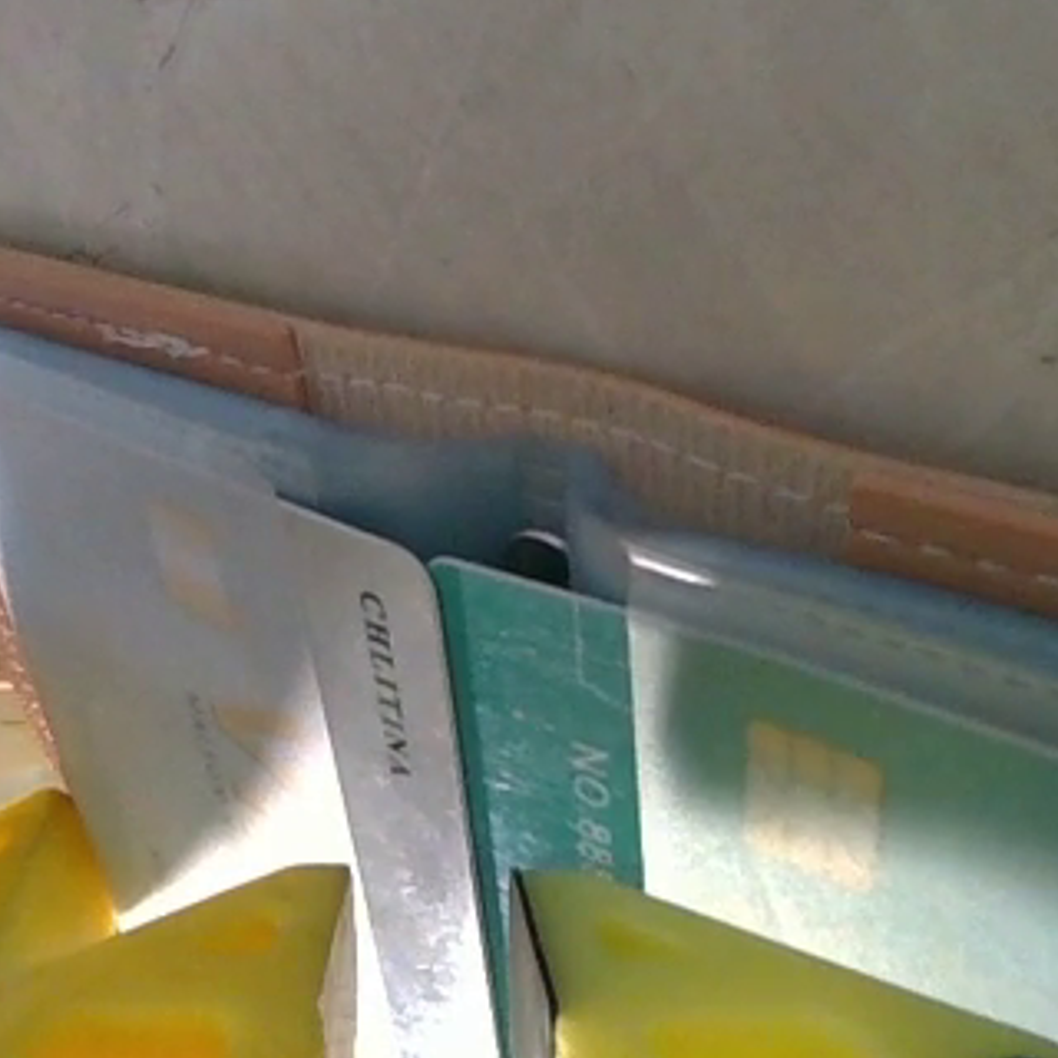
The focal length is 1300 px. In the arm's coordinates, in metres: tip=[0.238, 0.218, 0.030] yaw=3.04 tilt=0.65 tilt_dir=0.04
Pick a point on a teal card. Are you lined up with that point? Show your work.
Teal card: at (960, 854)
Going straight down, the gripper lands at: (495, 865)
Gap right in the image ≈ 0.030 m
Gap up in the image ≈ 0.020 m
Image right, in the arm's axes = (cos(yaw), sin(yaw)) = (cos(3.04), sin(3.04)) = (-0.995, 0.101)
Image up, in the arm's axes = (-sin(yaw), cos(yaw)) = (-0.101, -0.995)
Move = gap right × image right + gap up × image up = 0.030 × (-0.995, 0.101) + 0.020 × (-0.101, -0.995) = (-0.032, -0.017) m
Target = tip + move = (0.238, 0.218) + (-0.032, -0.017) = (0.206, 0.201) m
Distance to move = √((-0.032)² + (-0.017)²) = 0.036 m
Lined up (within 0.02 m)? 0.036 ≥ 0.02, so no
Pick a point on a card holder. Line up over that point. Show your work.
Card holder: at (1026, 533)
Going straight down, the gripper lands at: (495, 865)
Gap right in the image ≈ 0.027 m
Gap up in the image ≈ 0.038 m
Image right, in the arm's axes = (cos(yaw), sin(yaw)) = (cos(3.04), sin(3.04)) = (-0.995, 0.101)
Image up, in the arm's axes = (-sin(yaw), cos(yaw)) = (-0.101, -0.995)
Move = gap right × image right + gap up × image up = 0.027 × (-0.995, 0.101) + 0.038 × (-0.101, -0.995) = (-0.031, -0.035) m
Target = tip + move = (0.238, 0.218) + (-0.031, -0.035) = (0.207, 0.183) m
Distance to move = √((-0.031)² + (-0.035)²) = 0.047 m
Lined up before moving (within 0.02 m)? 0.047 ≥ 0.02, so no
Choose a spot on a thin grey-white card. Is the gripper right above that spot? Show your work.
Thin grey-white card: at (166, 639)
Going straight down, the gripper lands at: (495, 865)
Gap right in the image ≈ -0.037 m
Gap up in the image ≈ 0.002 m
Image right, in the arm's axes = (cos(yaw), sin(yaw)) = (cos(3.04), sin(3.04)) = (-0.995, 0.101)
Image up, in the arm's axes = (-sin(yaw), cos(yaw)) = (-0.101, -0.995)
Move = gap right × image right + gap up × image up = -0.037 × (-0.995, 0.101) + 0.002 × (-0.101, -0.995) = (0.037, -0.006) m
Target = tip + move = (0.238, 0.218) + (0.037, -0.006) = (0.275, 0.212) m
Distance to move = √(0.037² + (-0.006)²) = 0.037 m
Lined up (within 0.02 m)? 0.037 ≥ 0.02, so no
